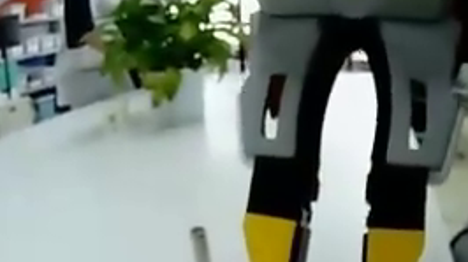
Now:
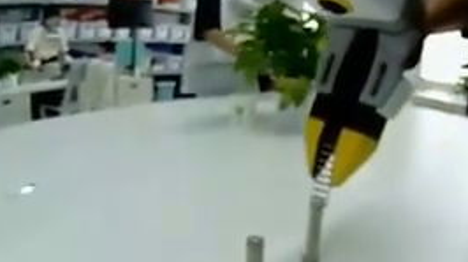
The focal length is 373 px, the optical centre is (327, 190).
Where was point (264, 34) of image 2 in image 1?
[125, 30]
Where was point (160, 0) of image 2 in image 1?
[27, 14]
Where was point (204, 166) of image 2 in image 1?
[83, 192]
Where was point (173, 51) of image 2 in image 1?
[46, 64]
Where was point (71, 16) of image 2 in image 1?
out of view
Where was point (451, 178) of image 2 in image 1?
[345, 146]
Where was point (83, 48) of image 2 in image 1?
out of view
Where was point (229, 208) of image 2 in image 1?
[113, 241]
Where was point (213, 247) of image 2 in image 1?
out of view
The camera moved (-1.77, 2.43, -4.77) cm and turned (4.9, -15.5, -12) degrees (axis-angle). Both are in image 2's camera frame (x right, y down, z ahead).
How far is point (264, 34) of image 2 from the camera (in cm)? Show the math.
Match in image 1: (125, 30)
Lens distortion: too large to triangulate
Depth by eye ≈ 82.6 cm
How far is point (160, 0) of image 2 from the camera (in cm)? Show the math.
Match in image 1: (27, 14)
Lens distortion: too large to triangulate
Depth by eye ≈ 414.4 cm
